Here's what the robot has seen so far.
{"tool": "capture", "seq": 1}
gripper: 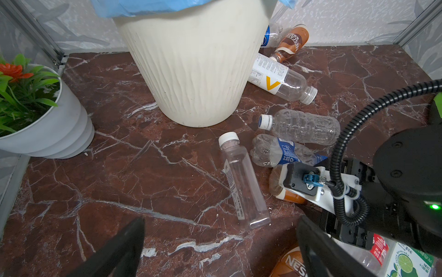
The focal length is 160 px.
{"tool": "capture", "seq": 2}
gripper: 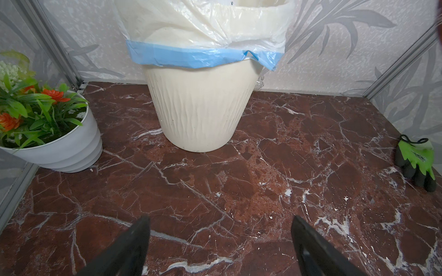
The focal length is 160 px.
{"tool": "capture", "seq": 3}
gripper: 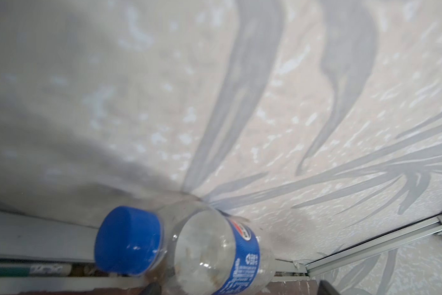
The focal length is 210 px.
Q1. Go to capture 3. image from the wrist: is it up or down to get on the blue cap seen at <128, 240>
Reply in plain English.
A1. Looks like up.

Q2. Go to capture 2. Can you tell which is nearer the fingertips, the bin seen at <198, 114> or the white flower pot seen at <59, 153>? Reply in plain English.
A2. My pick is the bin.

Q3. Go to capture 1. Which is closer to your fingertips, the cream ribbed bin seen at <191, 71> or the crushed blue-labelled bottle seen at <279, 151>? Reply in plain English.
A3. It's the cream ribbed bin that's closer.

